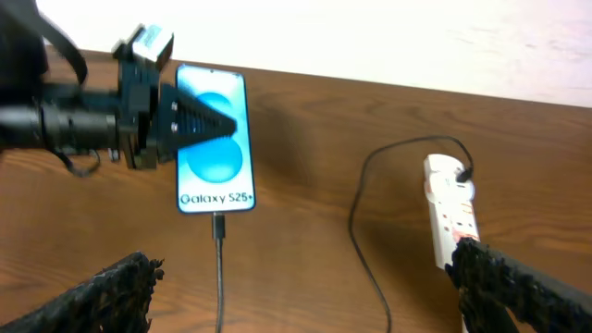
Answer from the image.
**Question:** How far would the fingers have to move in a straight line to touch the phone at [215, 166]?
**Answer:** 21.8 cm

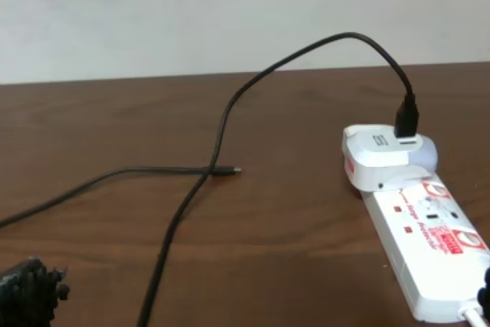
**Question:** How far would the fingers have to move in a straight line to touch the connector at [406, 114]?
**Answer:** 28.0 cm

